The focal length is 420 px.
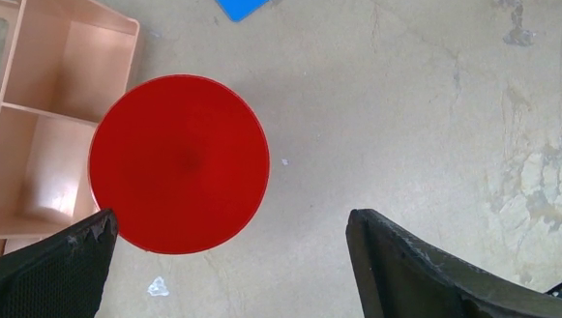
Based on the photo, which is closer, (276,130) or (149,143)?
(149,143)

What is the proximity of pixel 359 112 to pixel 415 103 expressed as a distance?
5.7 centimetres

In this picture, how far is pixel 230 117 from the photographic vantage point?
0.720 ft

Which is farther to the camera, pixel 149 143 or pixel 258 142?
pixel 149 143

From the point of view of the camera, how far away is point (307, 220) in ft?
1.229

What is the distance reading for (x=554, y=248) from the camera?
16.98 inches

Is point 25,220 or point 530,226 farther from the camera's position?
point 530,226

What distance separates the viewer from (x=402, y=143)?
1.292 ft

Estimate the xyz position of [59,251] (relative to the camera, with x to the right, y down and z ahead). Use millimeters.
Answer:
(-57, 24, 105)

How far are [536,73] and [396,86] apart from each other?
6.07 inches

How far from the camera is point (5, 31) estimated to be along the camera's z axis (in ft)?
1.040

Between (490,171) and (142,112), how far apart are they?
1.134 feet

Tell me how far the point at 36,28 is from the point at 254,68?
0.170 metres

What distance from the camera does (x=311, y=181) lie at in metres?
0.375

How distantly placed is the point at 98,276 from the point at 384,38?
33.6 cm

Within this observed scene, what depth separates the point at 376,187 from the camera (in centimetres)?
38.9

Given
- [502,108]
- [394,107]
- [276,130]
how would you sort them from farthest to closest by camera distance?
[502,108] > [394,107] > [276,130]

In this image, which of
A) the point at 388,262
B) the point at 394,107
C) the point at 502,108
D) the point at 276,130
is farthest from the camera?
the point at 502,108

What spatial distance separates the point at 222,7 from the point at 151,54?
7.4 centimetres

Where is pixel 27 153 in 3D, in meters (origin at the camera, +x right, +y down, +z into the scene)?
(-0.187, -0.004, 0.297)

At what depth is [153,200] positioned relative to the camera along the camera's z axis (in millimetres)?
230

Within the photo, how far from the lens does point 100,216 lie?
0.136 meters

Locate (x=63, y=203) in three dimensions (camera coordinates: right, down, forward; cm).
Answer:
(-16.9, 3.4, 31.5)
